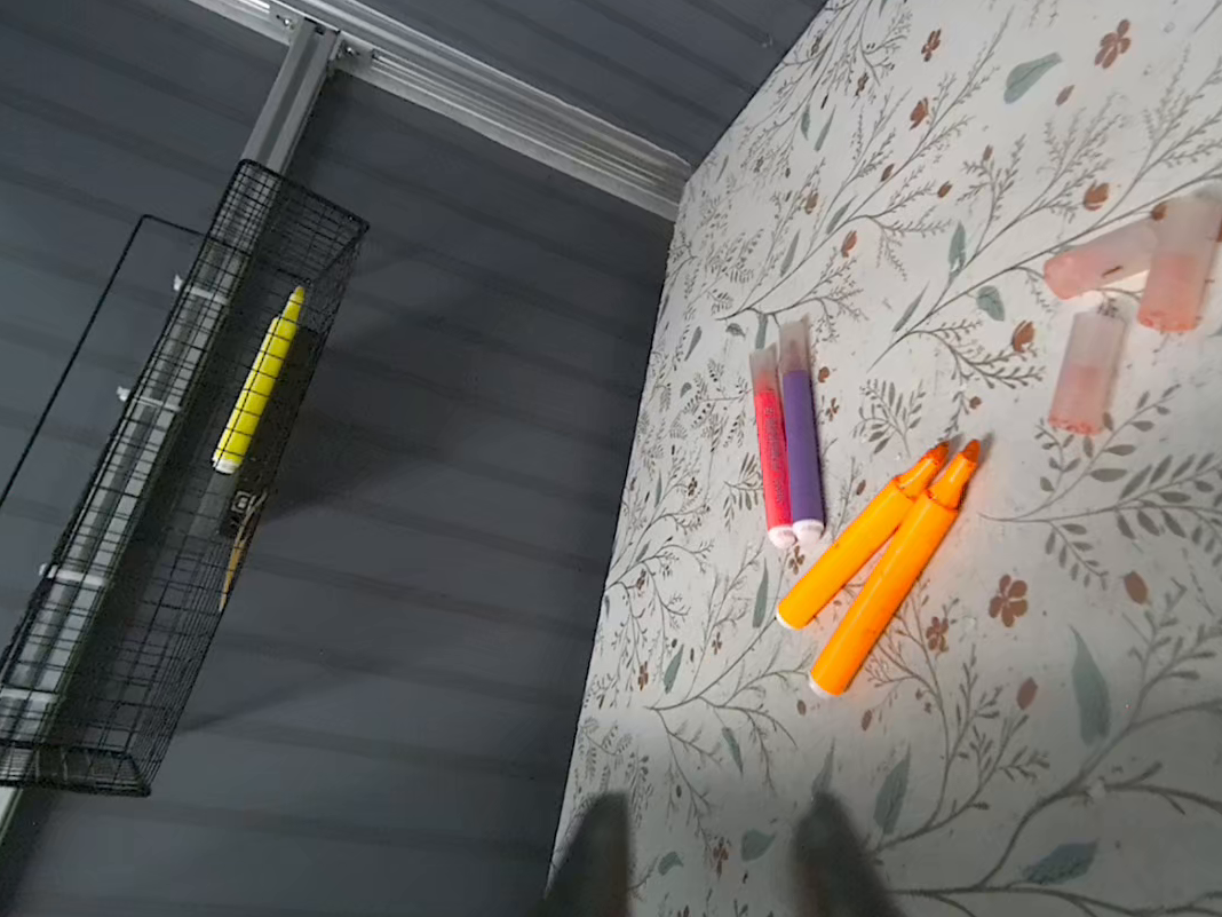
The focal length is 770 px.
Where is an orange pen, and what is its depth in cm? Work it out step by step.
Location: (935, 513)
Edge pixels: (820, 692), (979, 443)
Apparent size = √((979 − 820)² + (692 − 443)²) = 295 px
Physical size ≈ 11.9 cm
Depth = focal length × physical size ÷ apparent size = 770 × 11.9 ÷ 295 = 31.1 cm
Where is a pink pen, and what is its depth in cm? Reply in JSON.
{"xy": [768, 355], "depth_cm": 48.0}
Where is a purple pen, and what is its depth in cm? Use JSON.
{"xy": [806, 489], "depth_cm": 38.9}
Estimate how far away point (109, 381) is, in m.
0.59
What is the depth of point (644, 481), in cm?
65.7
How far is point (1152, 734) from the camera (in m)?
0.21
